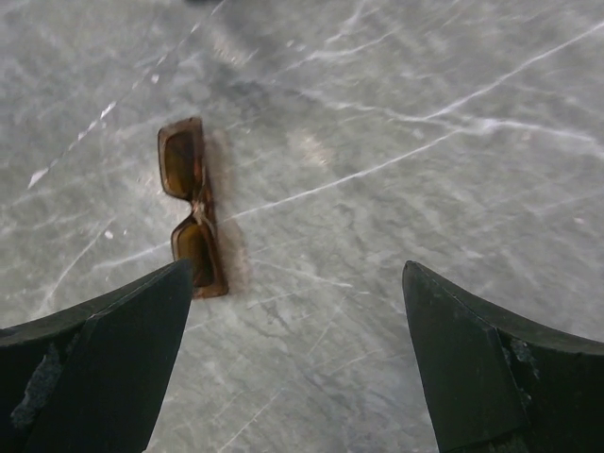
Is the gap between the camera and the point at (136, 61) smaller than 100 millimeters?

no

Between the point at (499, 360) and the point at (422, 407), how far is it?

258 millimeters

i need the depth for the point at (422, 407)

295 millimeters

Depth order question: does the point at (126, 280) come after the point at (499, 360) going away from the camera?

yes

